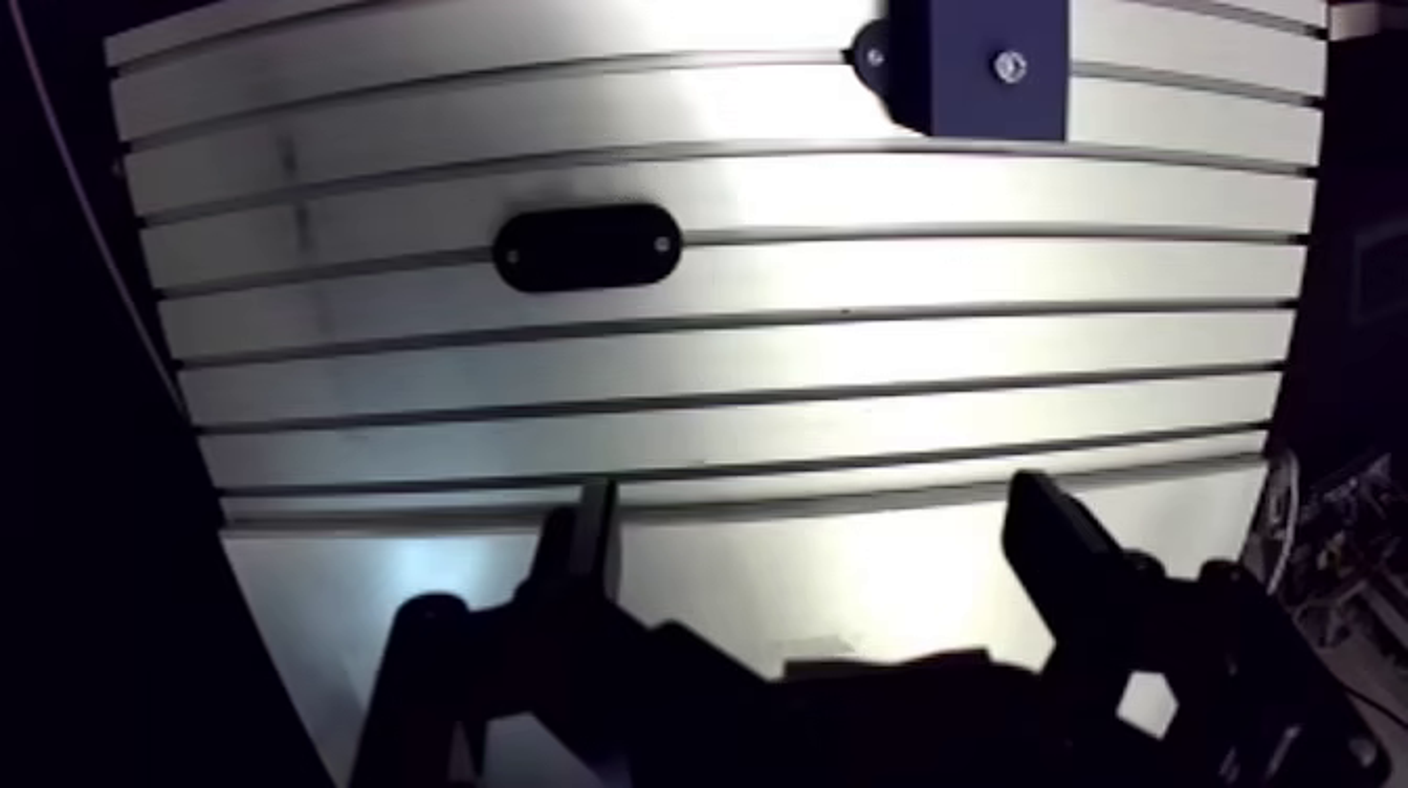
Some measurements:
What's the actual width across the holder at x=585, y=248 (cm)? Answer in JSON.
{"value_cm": 4.6}
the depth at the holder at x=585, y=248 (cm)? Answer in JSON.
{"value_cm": 42.5}
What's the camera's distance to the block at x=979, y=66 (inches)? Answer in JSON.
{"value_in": 13.1}
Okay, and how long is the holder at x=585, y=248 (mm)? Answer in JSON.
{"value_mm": 105}
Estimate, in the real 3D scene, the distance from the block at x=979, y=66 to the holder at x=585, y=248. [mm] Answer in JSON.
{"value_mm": 224}
